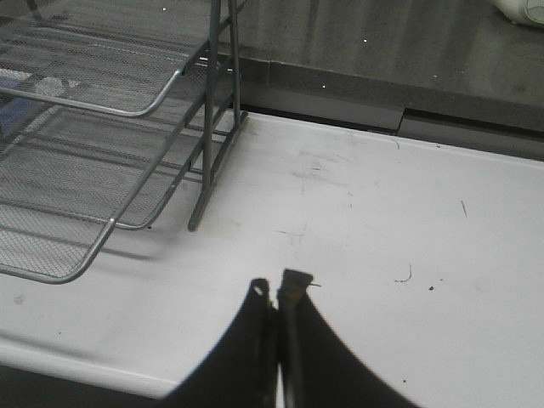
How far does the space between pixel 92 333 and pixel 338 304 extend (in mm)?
236

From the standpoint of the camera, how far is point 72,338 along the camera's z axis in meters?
0.373

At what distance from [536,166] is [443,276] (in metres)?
0.331

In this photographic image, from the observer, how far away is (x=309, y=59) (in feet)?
2.187

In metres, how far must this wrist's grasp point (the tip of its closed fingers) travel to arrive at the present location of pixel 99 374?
0.302

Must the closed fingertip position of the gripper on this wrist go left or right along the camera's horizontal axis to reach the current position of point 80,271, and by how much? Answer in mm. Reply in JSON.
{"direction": "left", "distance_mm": 141}

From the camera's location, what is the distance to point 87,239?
0.462 meters

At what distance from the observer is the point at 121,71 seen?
0.437 m

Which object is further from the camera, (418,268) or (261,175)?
(261,175)

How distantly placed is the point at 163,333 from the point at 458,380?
0.270 m

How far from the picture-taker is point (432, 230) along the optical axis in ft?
1.738

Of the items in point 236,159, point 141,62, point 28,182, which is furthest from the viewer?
point 236,159

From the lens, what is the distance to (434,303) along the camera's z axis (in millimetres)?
442

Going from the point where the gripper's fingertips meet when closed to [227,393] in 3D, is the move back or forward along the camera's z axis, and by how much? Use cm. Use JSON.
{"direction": "back", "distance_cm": 5.3}

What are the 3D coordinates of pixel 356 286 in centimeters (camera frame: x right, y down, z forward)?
(9.3, 9.9, 44.9)

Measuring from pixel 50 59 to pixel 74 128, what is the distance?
0.171 m

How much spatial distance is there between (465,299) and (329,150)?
290 millimetres

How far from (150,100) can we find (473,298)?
38.9 centimetres

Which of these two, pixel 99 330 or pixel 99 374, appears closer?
pixel 99 374

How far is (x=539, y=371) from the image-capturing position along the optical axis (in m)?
0.394

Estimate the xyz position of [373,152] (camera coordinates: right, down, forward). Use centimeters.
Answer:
(16.3, -6.5, 65.4)

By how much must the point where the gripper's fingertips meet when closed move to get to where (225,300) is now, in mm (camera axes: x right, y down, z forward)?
(-47, 75, 304)

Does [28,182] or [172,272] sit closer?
[172,272]

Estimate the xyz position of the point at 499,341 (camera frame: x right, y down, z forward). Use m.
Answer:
(0.225, 0.144, 0.414)

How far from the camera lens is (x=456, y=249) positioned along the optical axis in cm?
50.8

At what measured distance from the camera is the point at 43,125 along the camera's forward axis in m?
0.600

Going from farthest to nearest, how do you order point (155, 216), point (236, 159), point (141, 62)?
1. point (236, 159)
2. point (141, 62)
3. point (155, 216)
